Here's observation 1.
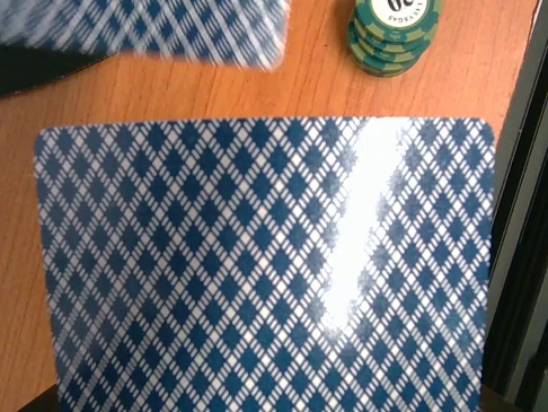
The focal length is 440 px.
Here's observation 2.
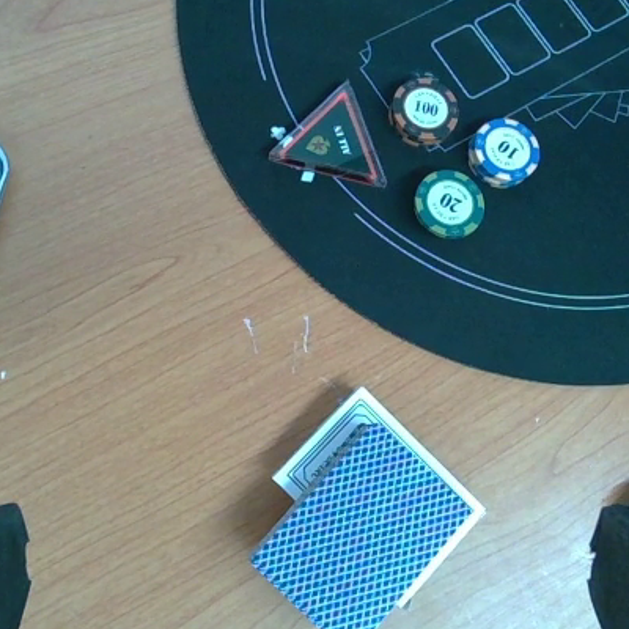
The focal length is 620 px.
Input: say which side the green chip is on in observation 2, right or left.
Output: Right.
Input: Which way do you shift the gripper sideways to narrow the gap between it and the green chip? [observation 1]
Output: Right.
